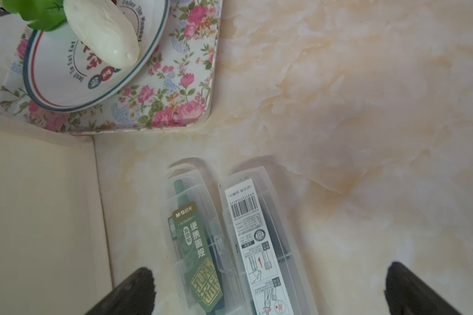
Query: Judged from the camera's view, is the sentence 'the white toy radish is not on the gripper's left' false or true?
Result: False.
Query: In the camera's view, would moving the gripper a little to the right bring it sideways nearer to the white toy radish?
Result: No.
